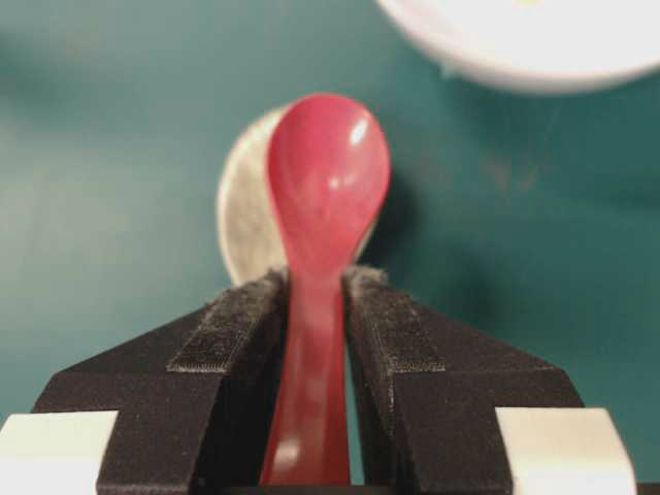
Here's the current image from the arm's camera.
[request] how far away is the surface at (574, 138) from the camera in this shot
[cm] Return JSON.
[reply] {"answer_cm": 28.7}
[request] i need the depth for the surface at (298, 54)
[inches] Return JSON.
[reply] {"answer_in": 12.4}
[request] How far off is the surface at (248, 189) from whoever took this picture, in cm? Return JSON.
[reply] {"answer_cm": 27.0}
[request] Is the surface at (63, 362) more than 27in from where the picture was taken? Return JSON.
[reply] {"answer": false}
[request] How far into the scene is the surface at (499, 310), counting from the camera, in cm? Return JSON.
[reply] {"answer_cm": 26.5}
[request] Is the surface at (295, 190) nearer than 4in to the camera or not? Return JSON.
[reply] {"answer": false}
